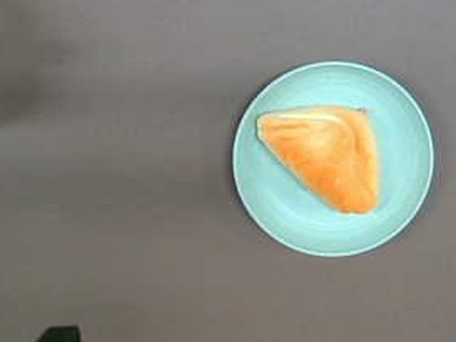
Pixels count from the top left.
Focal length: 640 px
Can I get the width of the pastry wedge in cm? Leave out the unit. 10.1
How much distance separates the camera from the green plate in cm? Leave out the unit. 65.5
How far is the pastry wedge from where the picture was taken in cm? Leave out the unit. 61.9
